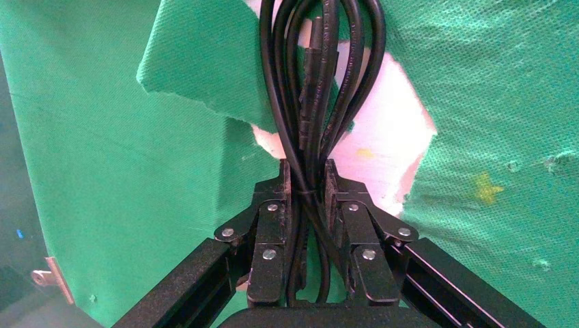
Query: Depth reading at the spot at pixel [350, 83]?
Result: 149 millimeters
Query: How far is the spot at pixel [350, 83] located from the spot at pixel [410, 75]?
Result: 33 millimeters
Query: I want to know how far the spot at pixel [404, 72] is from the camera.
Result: 155 millimeters
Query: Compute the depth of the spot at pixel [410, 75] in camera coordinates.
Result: 154 millimeters
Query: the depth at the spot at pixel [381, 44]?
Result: 146 millimeters
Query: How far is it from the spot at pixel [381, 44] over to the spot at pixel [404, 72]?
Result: 20 millimeters
